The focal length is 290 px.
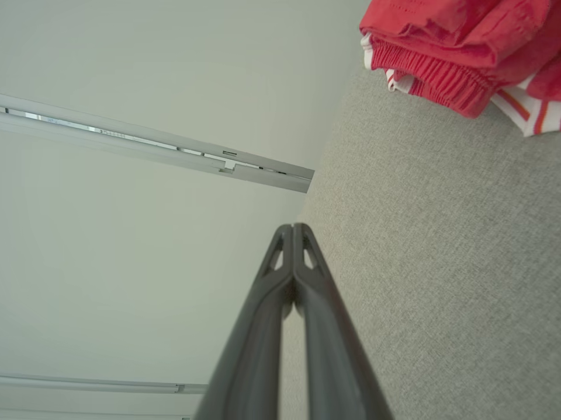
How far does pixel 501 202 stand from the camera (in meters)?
0.158

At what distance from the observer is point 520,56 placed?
0.117 meters

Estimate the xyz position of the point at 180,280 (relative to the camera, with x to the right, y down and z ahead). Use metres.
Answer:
(-0.316, 0.226, 0.920)

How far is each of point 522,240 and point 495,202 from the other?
0.026 metres

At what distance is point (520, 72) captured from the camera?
12.2cm

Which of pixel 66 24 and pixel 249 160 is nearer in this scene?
pixel 66 24

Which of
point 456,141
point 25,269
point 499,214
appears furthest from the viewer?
point 25,269

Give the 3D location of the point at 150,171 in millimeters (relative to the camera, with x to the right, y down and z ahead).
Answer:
(-333, -98, 740)

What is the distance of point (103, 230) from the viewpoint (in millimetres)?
723

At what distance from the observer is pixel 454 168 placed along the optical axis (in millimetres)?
191

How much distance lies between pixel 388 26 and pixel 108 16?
0.627m

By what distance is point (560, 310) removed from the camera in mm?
124

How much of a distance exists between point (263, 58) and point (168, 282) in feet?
2.300

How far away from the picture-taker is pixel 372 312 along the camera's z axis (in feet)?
0.788

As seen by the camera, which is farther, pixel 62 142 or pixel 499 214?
pixel 62 142

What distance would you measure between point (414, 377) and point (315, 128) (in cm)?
64.1

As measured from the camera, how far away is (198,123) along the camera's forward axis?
710mm

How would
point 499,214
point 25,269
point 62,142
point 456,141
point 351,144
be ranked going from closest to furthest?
1. point 499,214
2. point 456,141
3. point 351,144
4. point 62,142
5. point 25,269

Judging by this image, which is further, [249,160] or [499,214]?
[249,160]

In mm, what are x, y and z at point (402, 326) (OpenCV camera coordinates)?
(88, 84, 207)

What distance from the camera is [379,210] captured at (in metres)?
0.261

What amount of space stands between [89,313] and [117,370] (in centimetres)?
31.3

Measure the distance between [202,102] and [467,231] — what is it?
651 millimetres
